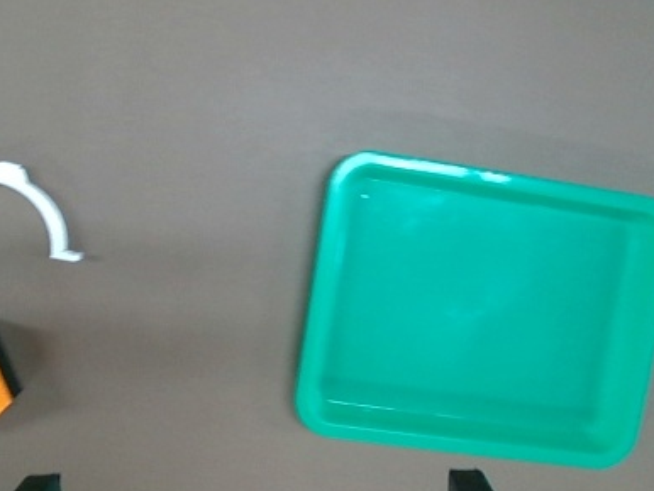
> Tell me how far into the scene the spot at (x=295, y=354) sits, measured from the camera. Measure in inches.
24.3 inches.
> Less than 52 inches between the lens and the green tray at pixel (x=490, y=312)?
Yes.
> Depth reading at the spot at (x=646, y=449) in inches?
26.4 inches.
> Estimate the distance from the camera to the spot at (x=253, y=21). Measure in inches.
22.9 inches.
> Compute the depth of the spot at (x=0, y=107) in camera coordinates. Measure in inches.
22.2 inches.
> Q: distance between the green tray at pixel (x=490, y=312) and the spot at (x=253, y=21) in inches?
13.8 inches.
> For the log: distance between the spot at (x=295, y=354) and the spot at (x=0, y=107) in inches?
13.6 inches.
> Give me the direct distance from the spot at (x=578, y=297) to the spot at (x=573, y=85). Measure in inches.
7.9 inches.
